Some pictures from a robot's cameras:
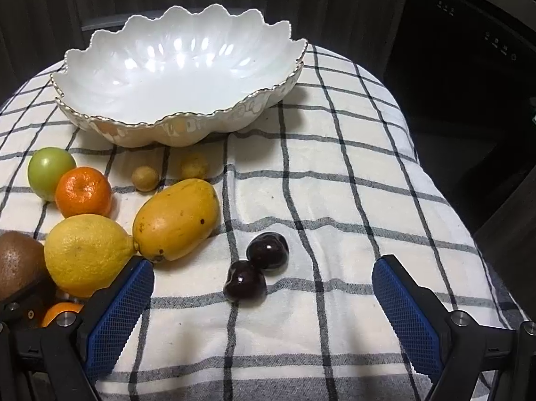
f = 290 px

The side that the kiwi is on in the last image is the left.
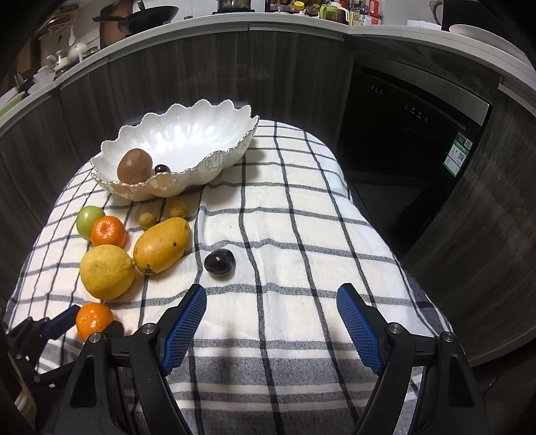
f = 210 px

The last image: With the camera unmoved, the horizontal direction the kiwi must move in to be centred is right.
